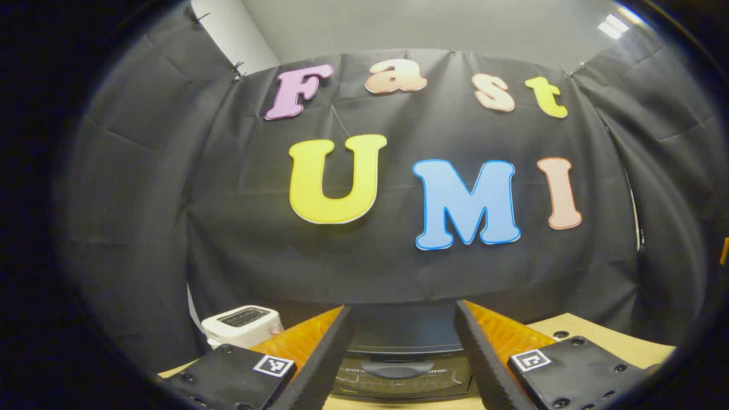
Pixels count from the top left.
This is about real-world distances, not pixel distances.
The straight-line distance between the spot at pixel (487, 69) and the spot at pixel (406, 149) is 65 centimeters.
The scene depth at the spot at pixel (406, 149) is 72 centimeters.
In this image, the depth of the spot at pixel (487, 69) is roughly 75 centimeters.
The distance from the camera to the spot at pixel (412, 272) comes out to 64 centimeters.
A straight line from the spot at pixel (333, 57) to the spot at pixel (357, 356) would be 127 centimeters long.
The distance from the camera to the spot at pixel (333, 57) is 89 centimeters.
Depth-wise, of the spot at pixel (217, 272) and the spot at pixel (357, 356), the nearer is the spot at pixel (357, 356).
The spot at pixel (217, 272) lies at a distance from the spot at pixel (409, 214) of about 77 centimeters.
